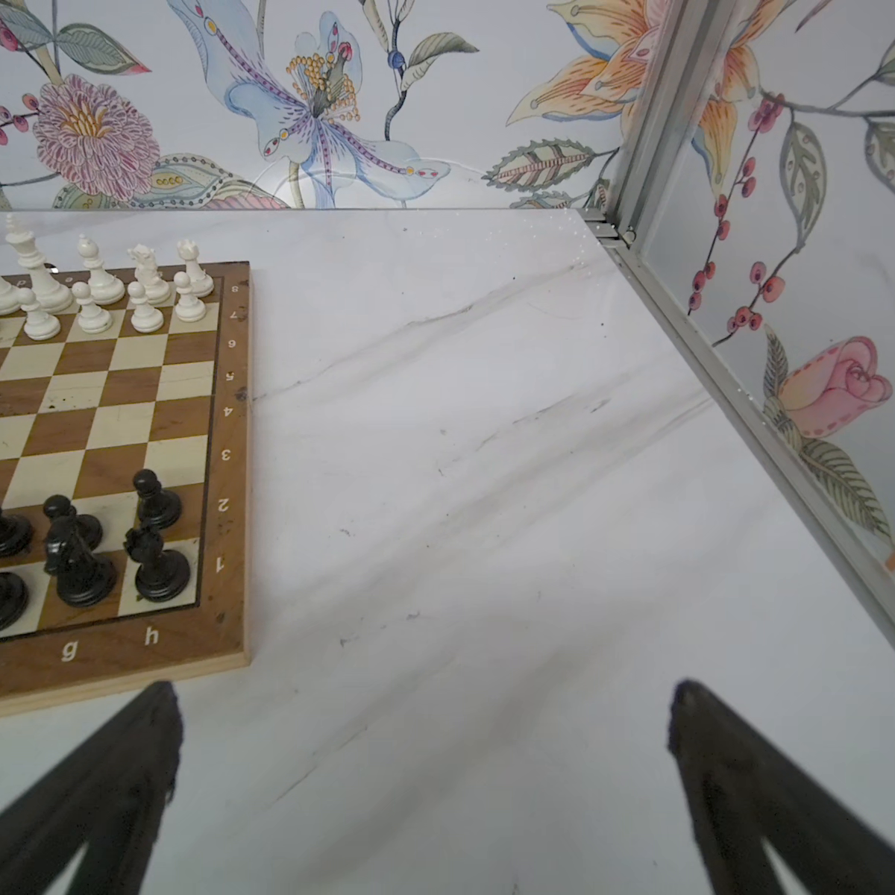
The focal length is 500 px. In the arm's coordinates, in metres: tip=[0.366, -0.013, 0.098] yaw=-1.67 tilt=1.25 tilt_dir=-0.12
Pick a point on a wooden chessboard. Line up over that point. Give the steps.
Wooden chessboard: at (15, 418)
Going straight down, the gripper lands at: (399, 808)
Error right in the image ≈ -0.180 m
Error up in the image ≈ 0.135 m
Image right, in the arm's axes = (cos(yaw), sin(yaw)) = (cos(-1.67), sin(-1.67)) = (-0.099, -0.995)
Image up, in the arm's axes = (-sin(yaw), cos(yaw)) = (0.995, -0.099)
Move = error right · image right + error up · image up = -0.180 · (-0.099, -0.995) + 0.135 · (0.995, -0.099) = (0.152, 0.166) m
New position = tip + move = (0.366, -0.013) + (0.152, 0.166) = (0.518, 0.153) m
Length of the move = √(0.152² + 0.166²) = 0.225 m
Lined up before the move (within 0.02 m)? 0.225 ≥ 0.02, so no
